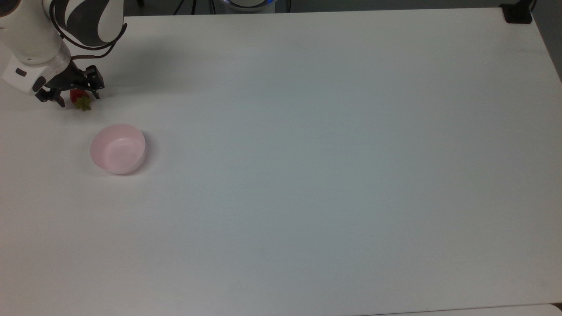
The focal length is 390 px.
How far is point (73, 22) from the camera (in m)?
0.672
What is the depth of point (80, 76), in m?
0.852
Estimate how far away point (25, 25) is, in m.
0.640
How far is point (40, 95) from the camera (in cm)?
86.4
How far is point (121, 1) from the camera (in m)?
0.700
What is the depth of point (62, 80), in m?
0.800
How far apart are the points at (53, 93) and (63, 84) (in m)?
0.075
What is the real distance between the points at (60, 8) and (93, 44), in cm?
7.4
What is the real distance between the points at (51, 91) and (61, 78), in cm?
12.5
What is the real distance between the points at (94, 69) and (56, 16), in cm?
19.3
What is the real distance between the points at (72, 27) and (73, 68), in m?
0.155
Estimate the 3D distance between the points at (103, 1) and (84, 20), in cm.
4.6
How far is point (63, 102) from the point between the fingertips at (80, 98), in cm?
3.8
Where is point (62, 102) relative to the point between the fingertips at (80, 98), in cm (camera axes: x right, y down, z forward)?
-3.1, 1.1, -2.0
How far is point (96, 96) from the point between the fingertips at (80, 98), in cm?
4.2
